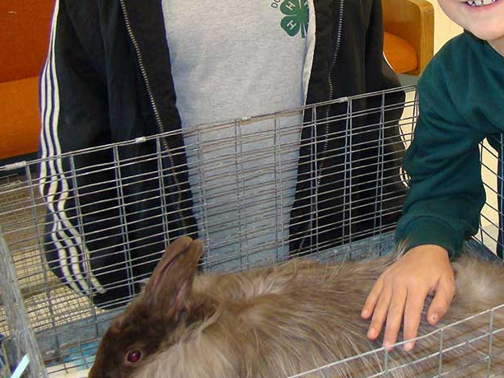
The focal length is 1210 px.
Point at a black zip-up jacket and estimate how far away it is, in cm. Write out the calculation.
Position in the image: (139, 105)
Edges: (42, 159), (383, 55)
Apparent size = √((383 − 42)² + (159 − 55)²) = 357 px
True size ≈ 42.1 cm
Depth = focal length × true size / apparent size = 1210 × 42.1 / 357 = 142.7 cm
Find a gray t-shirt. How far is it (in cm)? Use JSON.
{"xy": [238, 75], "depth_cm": 149.5}
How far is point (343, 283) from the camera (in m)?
1.226
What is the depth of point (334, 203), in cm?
147.9
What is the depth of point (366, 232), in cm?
145.4
